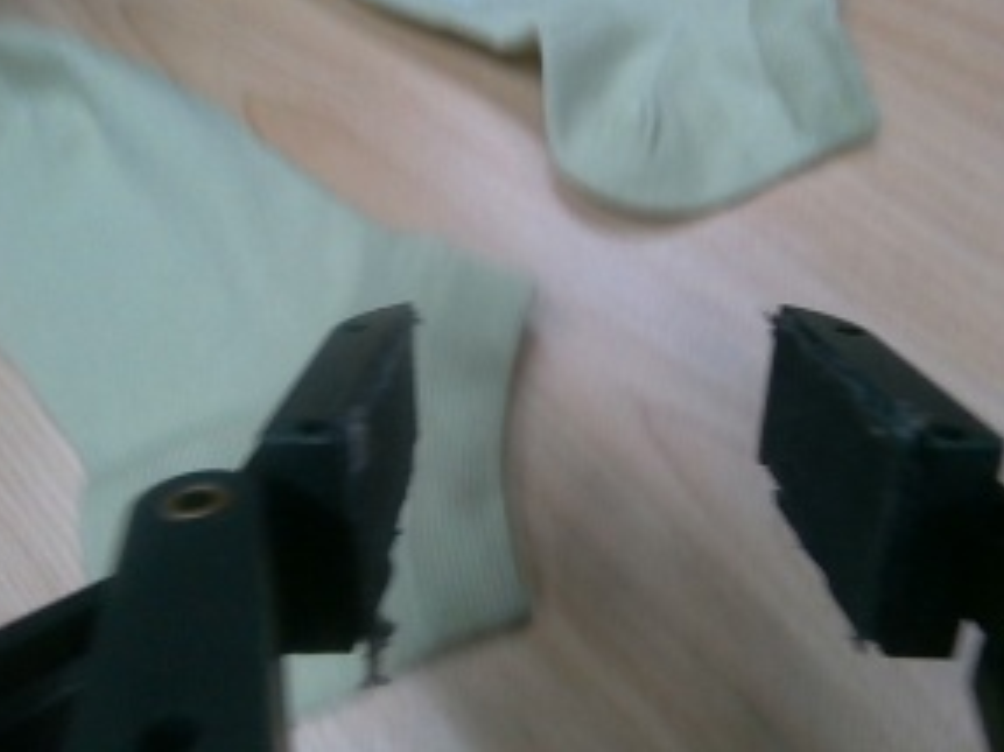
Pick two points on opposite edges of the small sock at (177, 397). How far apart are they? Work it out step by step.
Real size ≈ 9.1 cm
Endpoints: (87, 557), (303, 176)
Size in pixels = sqrt((303 - 87)^2 + (557 - 176)^2) = 438 px
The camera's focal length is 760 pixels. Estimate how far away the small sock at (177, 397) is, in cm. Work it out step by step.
Distance = focal length * real size / size in pixels = 760 * 9.1 / 438 = 15.8 cm
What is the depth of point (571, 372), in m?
0.151
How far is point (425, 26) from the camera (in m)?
0.198
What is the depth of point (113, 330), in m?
0.162
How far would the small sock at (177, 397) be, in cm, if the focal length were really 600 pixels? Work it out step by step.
Distance = focal length * real size / size in pixels = 600 * 9.1 / 438 = 12.5 cm
